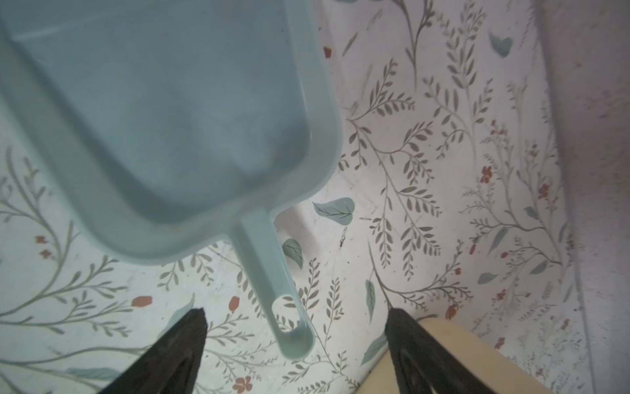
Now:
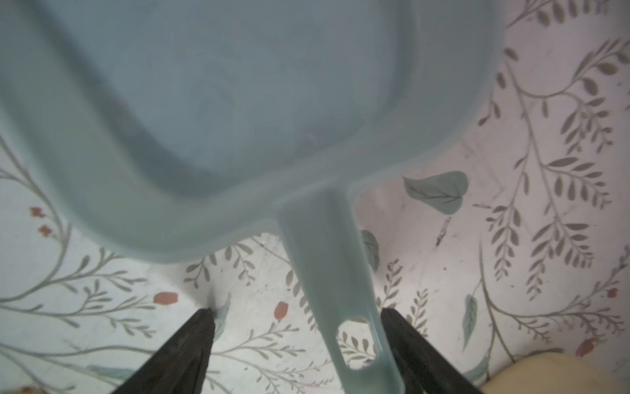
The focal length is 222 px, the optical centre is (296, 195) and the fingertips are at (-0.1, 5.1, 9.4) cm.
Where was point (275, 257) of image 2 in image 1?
[229, 262]
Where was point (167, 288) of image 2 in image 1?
[143, 292]
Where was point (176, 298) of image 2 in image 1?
[150, 300]
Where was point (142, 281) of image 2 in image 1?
[123, 289]
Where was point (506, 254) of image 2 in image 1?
[386, 249]
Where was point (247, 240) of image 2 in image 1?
[207, 250]
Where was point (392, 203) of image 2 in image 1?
[307, 219]
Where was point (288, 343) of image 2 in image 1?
[240, 330]
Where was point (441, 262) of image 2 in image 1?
[345, 258]
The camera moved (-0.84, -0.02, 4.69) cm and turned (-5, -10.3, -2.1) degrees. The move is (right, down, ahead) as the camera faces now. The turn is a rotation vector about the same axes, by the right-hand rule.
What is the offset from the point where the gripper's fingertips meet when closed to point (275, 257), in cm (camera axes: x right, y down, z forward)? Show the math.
Match in image 1: (229, 262)
Lens distortion: small, but non-square pixels can throw off triangulation
Depth: about 9.6 cm
Right of the camera: about -0.9 cm
Down from the camera: about 2.5 cm
Offset = (right, down, depth) - fingertips = (-0.9, 2.5, 9.6) - (-0.1, 5.1, 9.4) = (-0.8, -2.6, 0.2) cm
Between the fingers? no
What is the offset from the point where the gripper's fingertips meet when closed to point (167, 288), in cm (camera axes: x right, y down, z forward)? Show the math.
Match in image 1: (143, 292)
Lens distortion: small
Corrected for the turn = (143, 292) rotated by (5, 10.3, 2.1) degrees = (197, 257)
Shift in y = 257 - 288 = -31 px
Pixels from centre = 257 - 195 = 62 px
Depth = (focal length * move down - pixels from centre * move ahead) / shift = (222 * (-0.02) - 62 * 4.69) / (-31) = (-4.44 - 290.78) / (-31) = -295.22 / (-31) = 9.5 cm
Right of the camera: about -5.5 cm
Down from the camera: about 3.7 cm
Offset = (right, down, depth) - fingertips = (-5.5, 3.7, 9.5) - (-0.1, 5.1, 9.4) = (-5.4, -1.4, 0.1) cm
Between the fingers? no
